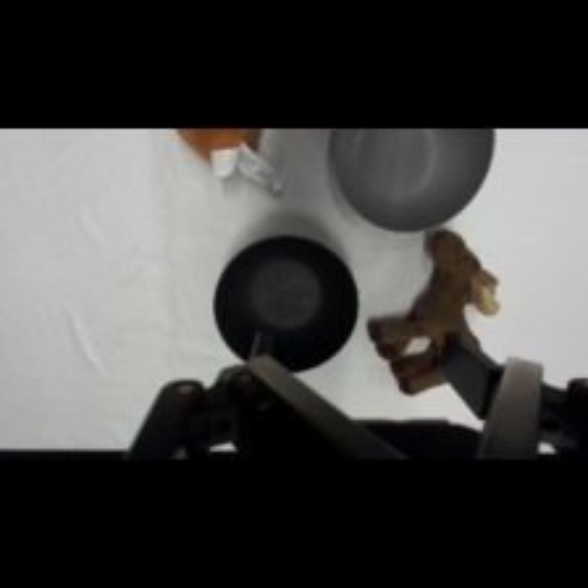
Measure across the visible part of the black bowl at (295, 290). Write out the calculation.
True size ≈ 17.5 cm
Opposite edges: (220, 287), (356, 318)
Size in the image = √((356 - 220)² + (318 - 287)²) = 139 px
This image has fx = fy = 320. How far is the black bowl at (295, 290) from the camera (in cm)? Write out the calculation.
Distance = focal length × true size / size in the image = 320 × 17.5 / 139 = 40.3 cm
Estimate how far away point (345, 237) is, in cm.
42.8
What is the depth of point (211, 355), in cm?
46.6
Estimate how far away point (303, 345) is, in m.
0.441
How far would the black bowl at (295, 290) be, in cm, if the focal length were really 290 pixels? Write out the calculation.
Distance = focal length × true size / size in the image = 290 × 17.5 / 139 = 36.5 cm
